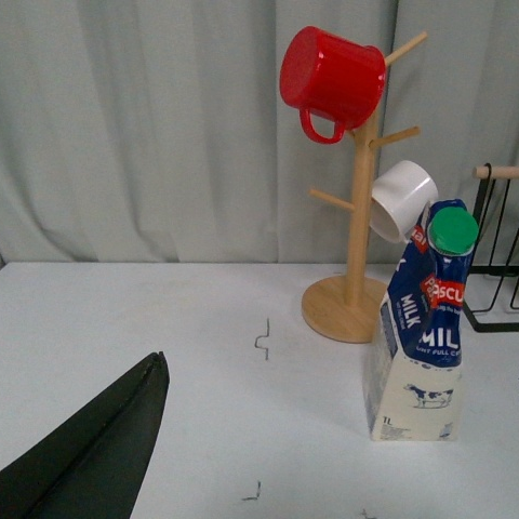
- Could you tell me how far to the left or right the milk @ (426, 325) is from the fingers, in mm?
- 80 mm right or so.
- How far is the milk @ (426, 325) in front of your fingers, counting only the gripper's forward direction, in mm?
- Estimated 159 mm.
